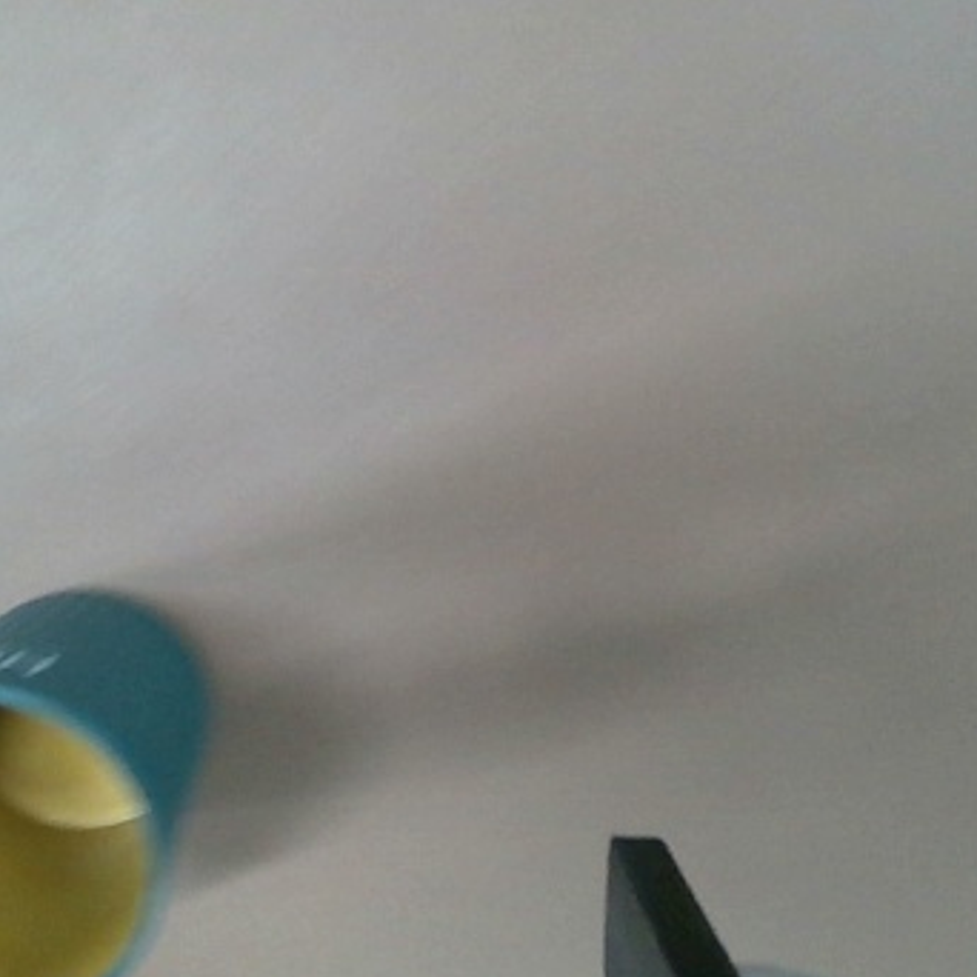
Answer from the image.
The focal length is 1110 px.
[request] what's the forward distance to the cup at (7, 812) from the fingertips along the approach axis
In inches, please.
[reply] 6.2 inches or so.
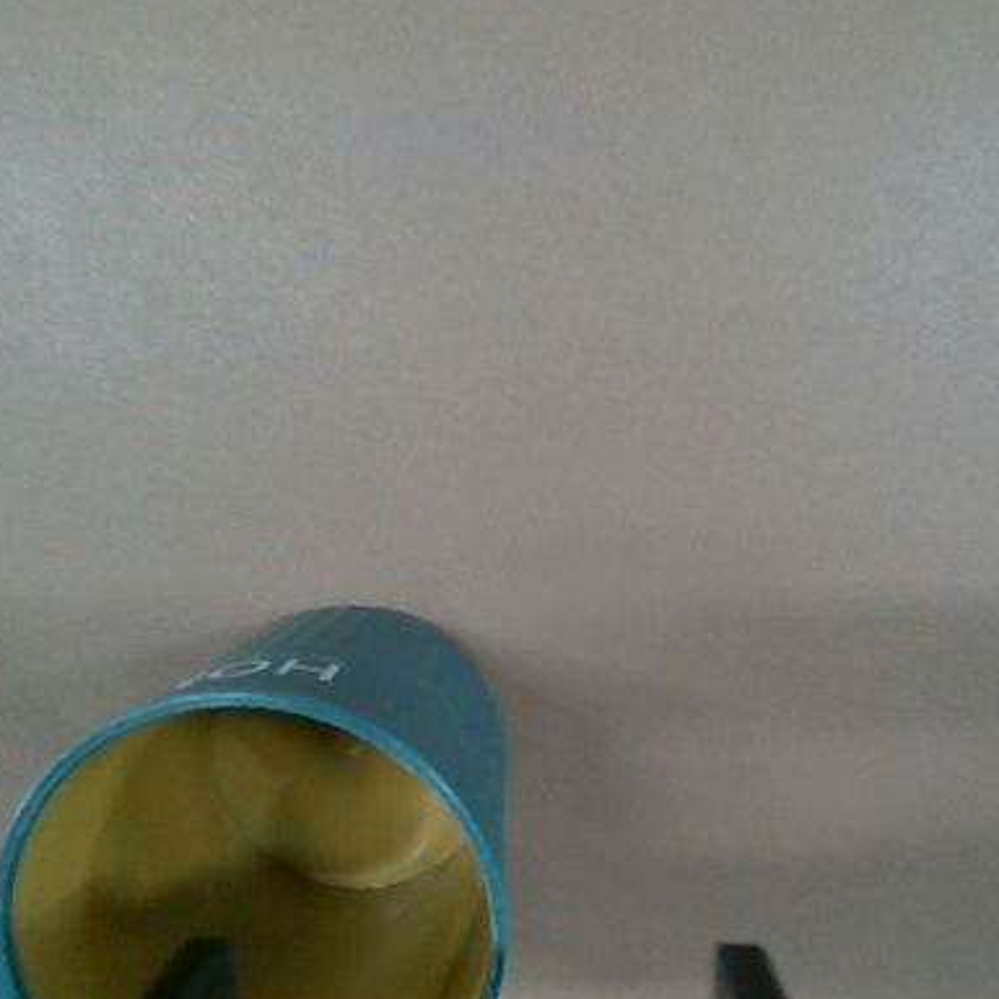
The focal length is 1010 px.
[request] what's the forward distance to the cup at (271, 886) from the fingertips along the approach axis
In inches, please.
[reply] 3.4 inches or so.
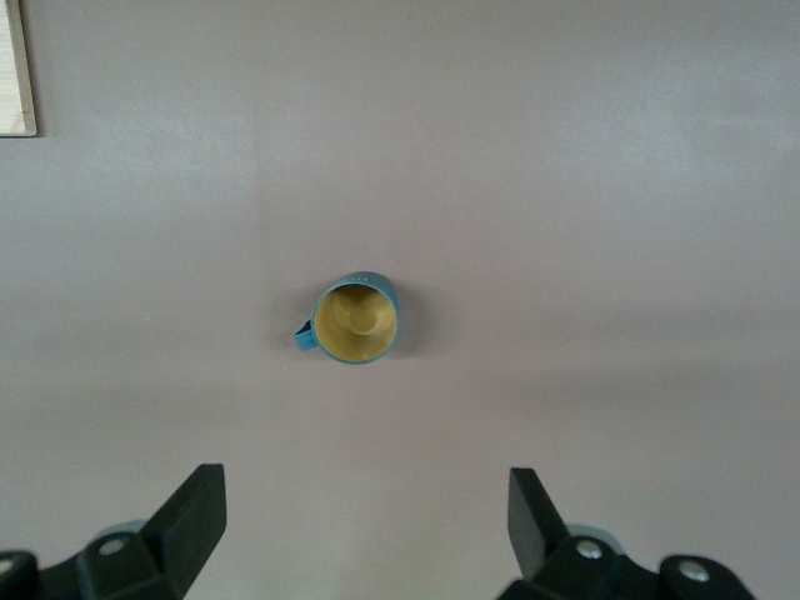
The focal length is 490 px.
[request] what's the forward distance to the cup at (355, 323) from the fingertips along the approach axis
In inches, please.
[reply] 15.5 inches or so.
